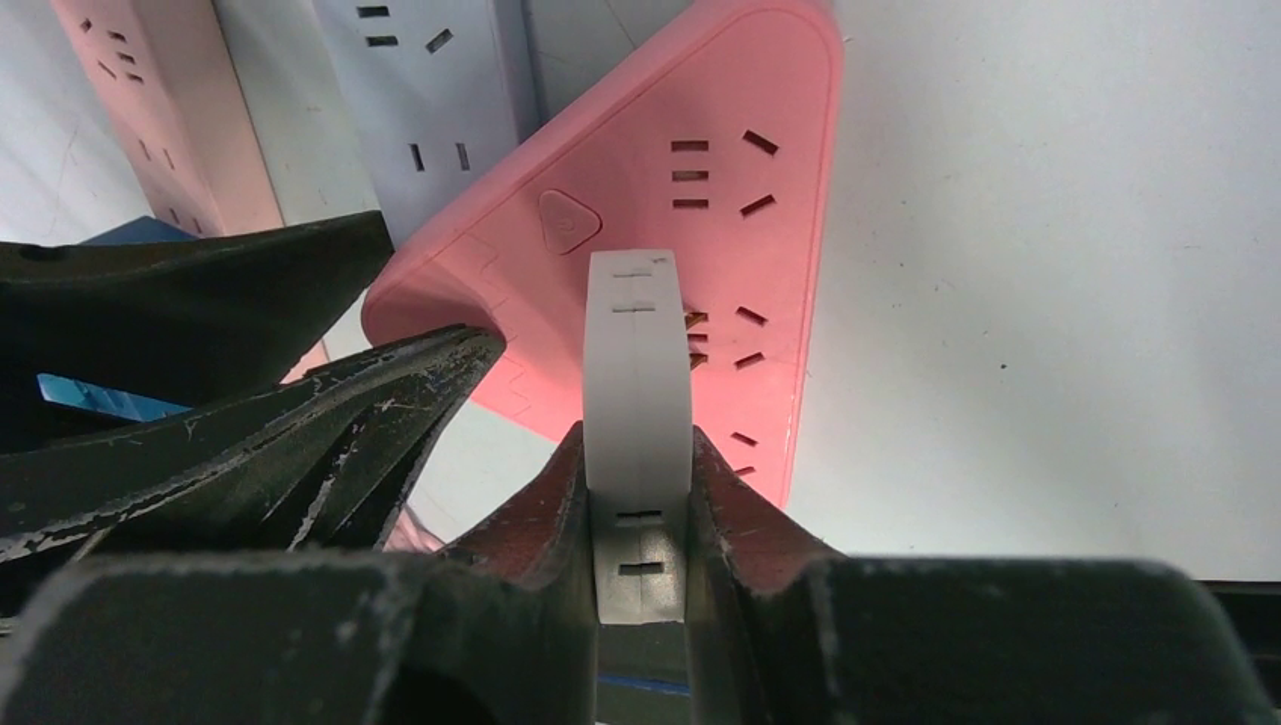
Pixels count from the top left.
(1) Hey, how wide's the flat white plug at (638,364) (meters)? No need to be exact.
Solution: Roughly 0.02 meters.
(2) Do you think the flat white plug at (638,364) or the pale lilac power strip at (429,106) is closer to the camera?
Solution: The flat white plug, I think.
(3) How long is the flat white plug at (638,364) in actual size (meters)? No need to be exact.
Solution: close to 0.07 meters
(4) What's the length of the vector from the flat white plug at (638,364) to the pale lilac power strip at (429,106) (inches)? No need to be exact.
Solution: My estimate is 4 inches.
